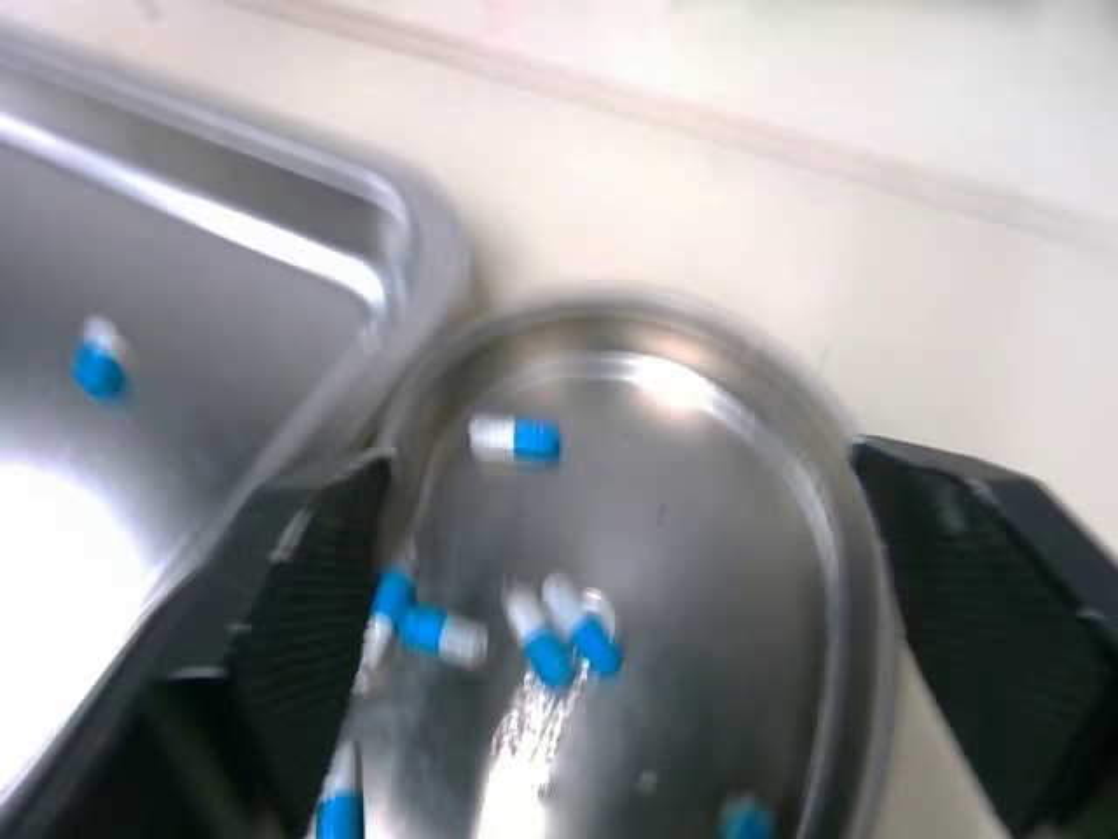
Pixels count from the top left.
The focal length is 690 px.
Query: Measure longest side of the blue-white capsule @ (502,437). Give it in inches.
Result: 0.9 in
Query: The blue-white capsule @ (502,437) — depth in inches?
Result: 6.6 in
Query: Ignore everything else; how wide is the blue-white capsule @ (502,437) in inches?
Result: 0.4 in
